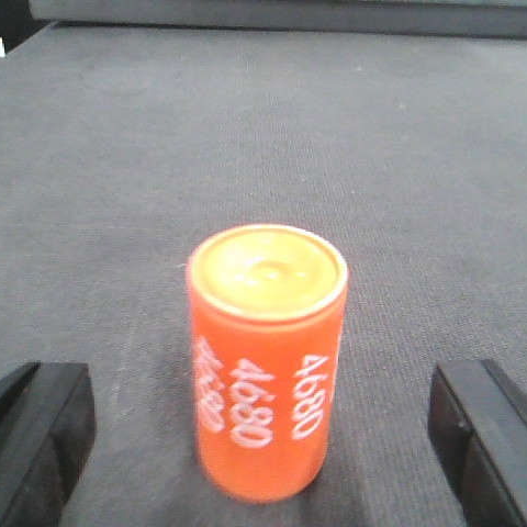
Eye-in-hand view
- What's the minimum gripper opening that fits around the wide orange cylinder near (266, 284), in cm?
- Something like 4.1 centimetres.
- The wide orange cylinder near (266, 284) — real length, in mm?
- 87 millimetres.
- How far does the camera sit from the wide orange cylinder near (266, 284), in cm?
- Estimated at 15.7 centimetres.
